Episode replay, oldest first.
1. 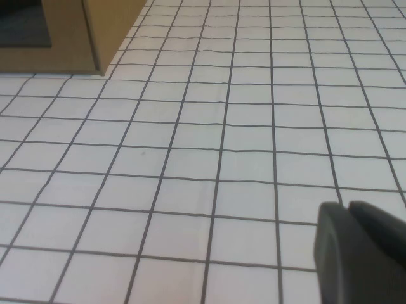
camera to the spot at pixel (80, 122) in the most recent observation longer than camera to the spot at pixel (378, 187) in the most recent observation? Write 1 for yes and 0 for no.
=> 1
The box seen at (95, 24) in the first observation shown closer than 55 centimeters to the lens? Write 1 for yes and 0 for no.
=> 1
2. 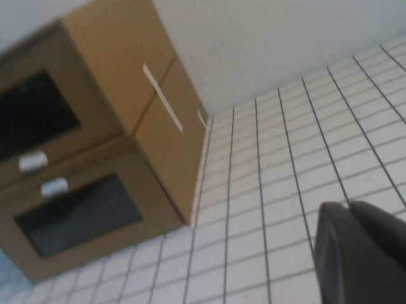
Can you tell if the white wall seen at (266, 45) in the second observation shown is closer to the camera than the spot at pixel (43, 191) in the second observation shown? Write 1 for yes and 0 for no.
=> 0
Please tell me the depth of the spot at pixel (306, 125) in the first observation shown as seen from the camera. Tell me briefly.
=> Its depth is about 36.9 centimeters.
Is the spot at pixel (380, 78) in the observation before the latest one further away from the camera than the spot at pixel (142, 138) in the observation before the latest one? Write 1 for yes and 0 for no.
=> 1
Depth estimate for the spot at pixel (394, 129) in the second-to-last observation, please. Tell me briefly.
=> I'd say 36.0 centimeters.
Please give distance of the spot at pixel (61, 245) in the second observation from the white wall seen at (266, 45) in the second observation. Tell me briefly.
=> About 49.3 centimeters.
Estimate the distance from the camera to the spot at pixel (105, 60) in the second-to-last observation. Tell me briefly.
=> 45.8 centimeters or so.
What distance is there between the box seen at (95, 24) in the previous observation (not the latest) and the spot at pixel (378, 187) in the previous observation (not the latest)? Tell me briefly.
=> About 32.6 centimeters.
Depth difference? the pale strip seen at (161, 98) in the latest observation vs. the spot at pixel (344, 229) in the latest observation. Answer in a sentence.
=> The pale strip seen at (161, 98) in the latest observation sits 48.3 centimeters further back.
